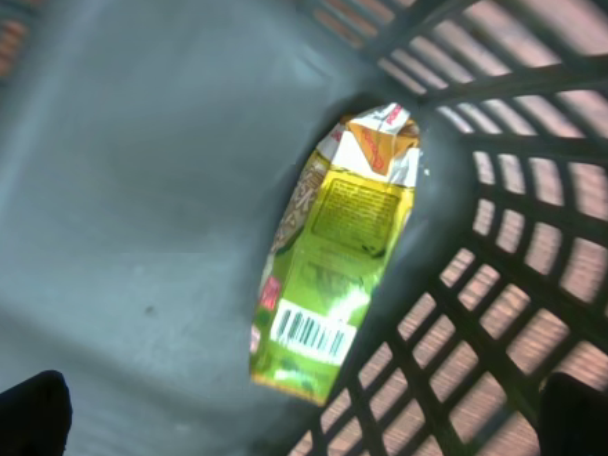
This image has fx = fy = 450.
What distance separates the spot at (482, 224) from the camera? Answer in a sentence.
The range from the camera to the spot at (482, 224) is 23.0 centimeters.

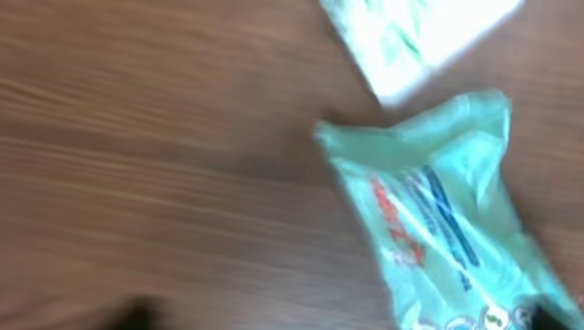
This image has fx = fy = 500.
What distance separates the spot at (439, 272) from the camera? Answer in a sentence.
The range from the camera to the spot at (439, 272) is 20.0 centimeters.

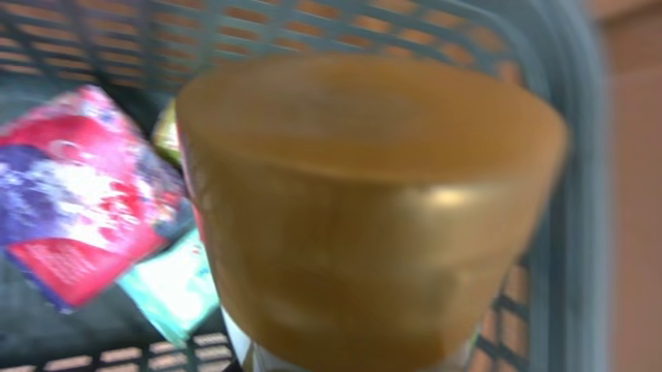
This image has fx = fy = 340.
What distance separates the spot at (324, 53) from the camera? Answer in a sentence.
The range from the camera to the spot at (324, 53) is 22.6 centimeters.

